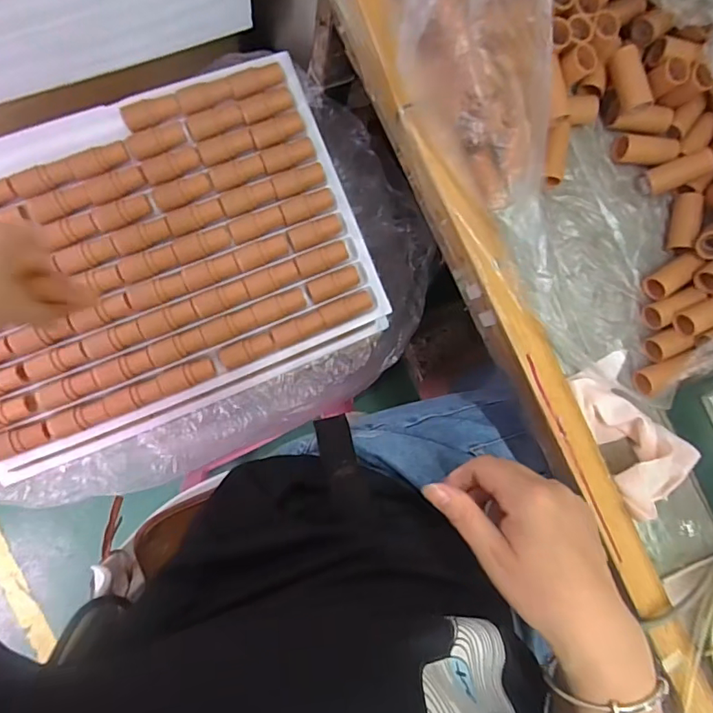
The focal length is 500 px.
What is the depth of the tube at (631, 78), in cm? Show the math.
Edge pixels: (618, 48), (638, 109)
Actual size: about 4.8 cm
Apparent size = sqrt((638 - 618)^2 + (109 - 48)^2) = 64 px
Distance from the camera = focal length * actual size / apparent size = 500 * 4.8 / 64 = 37.5 cm
